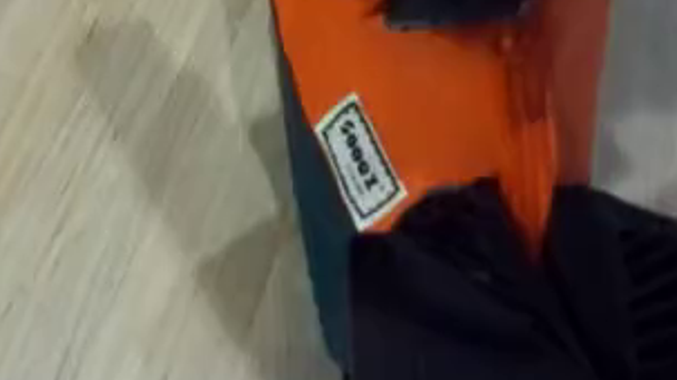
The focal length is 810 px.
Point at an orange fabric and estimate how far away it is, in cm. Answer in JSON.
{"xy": [450, 86], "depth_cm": 19.4}
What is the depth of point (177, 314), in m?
0.26
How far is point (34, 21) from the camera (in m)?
0.32
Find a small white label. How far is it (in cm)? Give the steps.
Pixel: (369, 184)
Opposite edges: (331, 110), (384, 214)
Span in pixels = sqrt((384 - 331)**2 + (214 - 110)**2) = 117 px
Real span ~ 3.1 cm
Depth = focal length * real span / span in pixels = 810 * 3.1 / 117 = 21.5 cm
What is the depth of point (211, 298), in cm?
26.3
